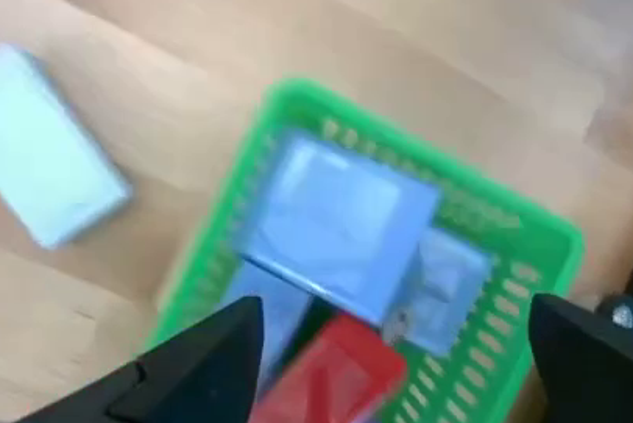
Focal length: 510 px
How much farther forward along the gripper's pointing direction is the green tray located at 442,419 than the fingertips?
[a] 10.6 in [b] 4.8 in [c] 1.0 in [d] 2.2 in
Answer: [d] 2.2 in
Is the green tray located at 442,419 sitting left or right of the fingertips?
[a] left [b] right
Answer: [b] right
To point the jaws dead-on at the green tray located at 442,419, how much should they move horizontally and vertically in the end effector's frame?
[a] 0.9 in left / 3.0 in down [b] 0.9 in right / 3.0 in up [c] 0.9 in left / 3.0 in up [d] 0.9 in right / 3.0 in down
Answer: [d] 0.9 in right / 3.0 in down
